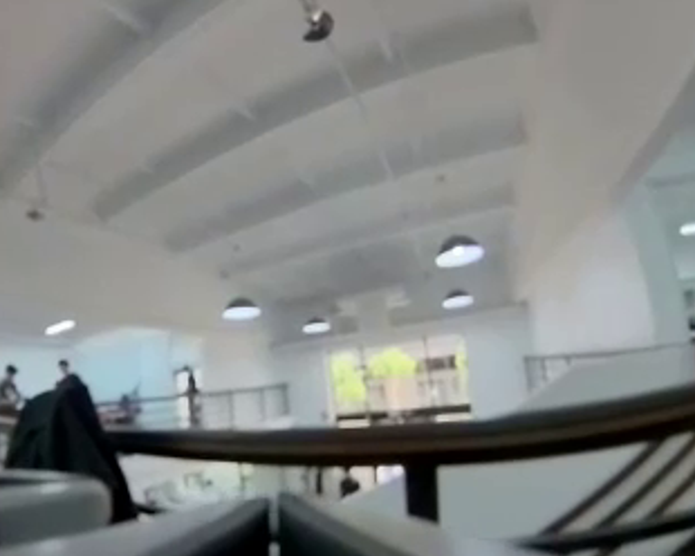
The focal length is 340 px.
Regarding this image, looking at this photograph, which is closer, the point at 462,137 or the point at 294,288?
the point at 462,137

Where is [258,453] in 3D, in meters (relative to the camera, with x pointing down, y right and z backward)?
(0.346, -0.165, -0.586)

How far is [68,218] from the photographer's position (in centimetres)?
349.8

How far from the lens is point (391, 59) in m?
3.099

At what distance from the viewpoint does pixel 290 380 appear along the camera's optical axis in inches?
226.55

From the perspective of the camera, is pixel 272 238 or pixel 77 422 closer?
pixel 77 422

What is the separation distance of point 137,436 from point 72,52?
306.6 centimetres

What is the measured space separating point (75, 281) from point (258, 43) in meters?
3.580

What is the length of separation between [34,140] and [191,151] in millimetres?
1742

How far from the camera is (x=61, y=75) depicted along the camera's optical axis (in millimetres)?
2075

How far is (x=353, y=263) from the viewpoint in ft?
20.734

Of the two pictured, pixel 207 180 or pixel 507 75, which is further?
pixel 207 180

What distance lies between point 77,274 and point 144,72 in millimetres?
2831

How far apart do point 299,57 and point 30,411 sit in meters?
3.327

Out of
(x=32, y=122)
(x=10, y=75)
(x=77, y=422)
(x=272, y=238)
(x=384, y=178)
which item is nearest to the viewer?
(x=77, y=422)

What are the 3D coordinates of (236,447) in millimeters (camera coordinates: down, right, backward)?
(345, -218, -602)

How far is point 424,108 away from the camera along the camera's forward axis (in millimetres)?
3632

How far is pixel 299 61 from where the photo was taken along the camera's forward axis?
2939 millimetres

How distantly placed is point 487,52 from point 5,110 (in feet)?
14.374

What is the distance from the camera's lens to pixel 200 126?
11.059 ft

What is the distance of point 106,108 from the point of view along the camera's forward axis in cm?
254.4

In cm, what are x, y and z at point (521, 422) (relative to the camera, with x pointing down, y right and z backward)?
(21.1, 27.8, -48.4)

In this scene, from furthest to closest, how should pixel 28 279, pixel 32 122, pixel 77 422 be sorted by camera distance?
pixel 28 279 > pixel 32 122 > pixel 77 422
